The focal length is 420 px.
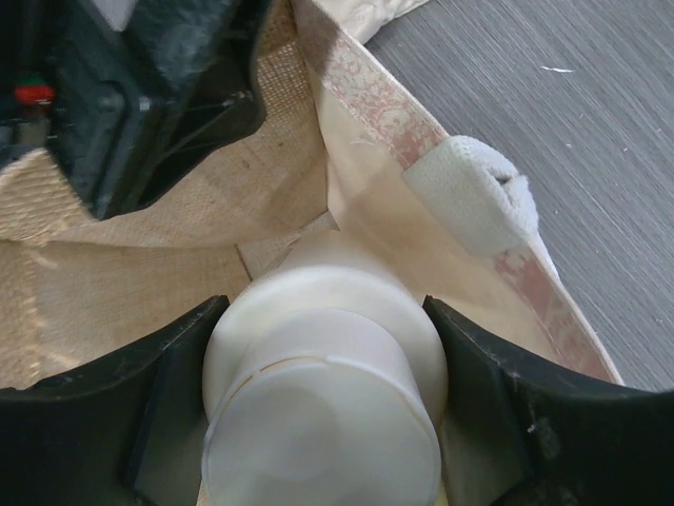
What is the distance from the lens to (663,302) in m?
0.325

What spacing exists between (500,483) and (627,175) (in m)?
0.335

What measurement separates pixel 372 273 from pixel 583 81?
324 millimetres

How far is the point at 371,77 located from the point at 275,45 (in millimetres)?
39

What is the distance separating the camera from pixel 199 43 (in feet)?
0.280

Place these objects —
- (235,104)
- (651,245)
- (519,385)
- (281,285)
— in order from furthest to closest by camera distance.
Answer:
(651,245) → (235,104) → (281,285) → (519,385)

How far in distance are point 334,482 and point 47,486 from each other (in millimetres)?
48

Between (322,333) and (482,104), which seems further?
(482,104)

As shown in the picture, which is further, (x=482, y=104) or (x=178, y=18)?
(x=482, y=104)

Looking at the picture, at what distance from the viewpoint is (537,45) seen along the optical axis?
0.332 metres

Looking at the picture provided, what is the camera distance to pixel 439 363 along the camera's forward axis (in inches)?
4.32

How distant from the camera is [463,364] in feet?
0.345

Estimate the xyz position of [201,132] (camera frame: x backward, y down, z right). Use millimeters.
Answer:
(-133, -40, -42)

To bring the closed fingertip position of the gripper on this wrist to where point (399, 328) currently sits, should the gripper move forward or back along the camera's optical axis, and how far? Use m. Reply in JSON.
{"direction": "back", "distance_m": 0.044}

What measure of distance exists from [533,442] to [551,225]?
0.310 m

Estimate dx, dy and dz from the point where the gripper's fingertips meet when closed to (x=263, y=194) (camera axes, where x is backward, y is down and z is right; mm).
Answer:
(-90, -54, -37)

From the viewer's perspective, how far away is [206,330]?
0.401 ft

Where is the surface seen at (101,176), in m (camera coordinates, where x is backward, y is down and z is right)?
(-0.109, -0.022, -0.061)

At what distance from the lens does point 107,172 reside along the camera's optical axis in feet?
0.353

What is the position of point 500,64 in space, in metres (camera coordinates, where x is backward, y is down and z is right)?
(-0.337, -0.158, 0.139)

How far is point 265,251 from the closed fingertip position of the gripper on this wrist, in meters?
0.218

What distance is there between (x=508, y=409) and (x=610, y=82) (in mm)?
353

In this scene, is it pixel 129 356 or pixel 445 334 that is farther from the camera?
pixel 445 334

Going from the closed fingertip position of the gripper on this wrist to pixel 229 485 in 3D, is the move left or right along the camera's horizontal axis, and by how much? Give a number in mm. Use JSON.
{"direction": "left", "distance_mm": 18}

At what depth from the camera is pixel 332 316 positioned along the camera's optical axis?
0.322 feet

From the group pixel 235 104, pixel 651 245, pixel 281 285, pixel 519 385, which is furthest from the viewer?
pixel 651 245

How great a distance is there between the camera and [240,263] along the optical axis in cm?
34.6
